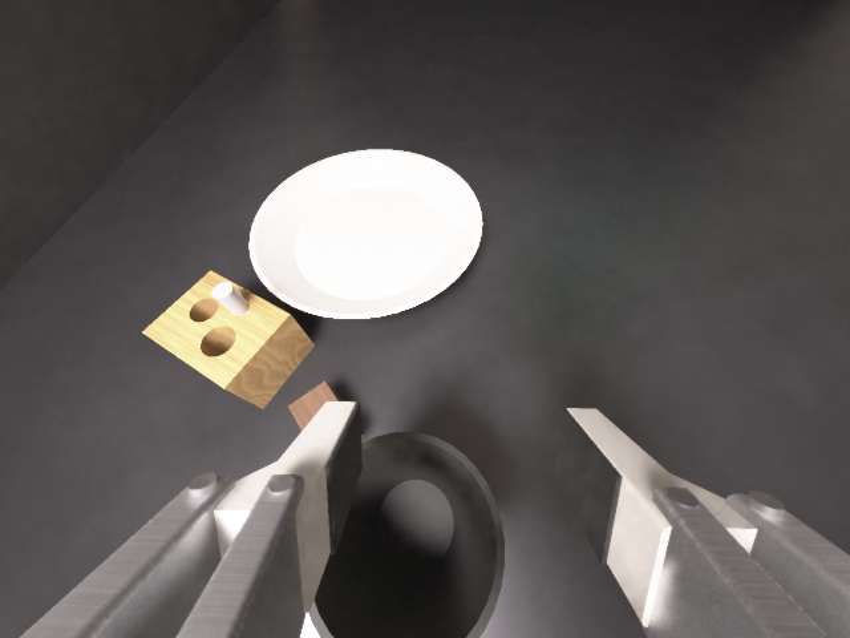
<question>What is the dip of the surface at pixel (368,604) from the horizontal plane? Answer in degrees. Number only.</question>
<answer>83</answer>
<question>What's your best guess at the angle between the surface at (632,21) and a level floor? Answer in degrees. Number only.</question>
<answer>0</answer>
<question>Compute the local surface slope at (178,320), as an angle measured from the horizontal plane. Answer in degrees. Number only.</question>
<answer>0</answer>
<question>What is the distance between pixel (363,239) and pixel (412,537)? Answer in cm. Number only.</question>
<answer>25.2</answer>
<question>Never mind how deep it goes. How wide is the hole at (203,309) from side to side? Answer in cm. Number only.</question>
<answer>2.0</answer>
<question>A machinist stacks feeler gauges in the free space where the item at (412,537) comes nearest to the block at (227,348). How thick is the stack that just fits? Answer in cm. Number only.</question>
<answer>10.3</answer>
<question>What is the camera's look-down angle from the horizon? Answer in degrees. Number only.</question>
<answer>60</answer>
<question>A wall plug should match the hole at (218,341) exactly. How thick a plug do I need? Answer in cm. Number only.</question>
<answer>2.3</answer>
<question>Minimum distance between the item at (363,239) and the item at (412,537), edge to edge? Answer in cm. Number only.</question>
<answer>10.8</answer>
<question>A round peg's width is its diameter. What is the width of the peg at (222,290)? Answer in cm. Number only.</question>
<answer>1.3</answer>
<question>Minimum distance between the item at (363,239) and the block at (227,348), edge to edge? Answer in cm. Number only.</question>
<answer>1.3</answer>
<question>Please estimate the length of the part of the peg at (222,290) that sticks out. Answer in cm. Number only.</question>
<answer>2.2</answer>
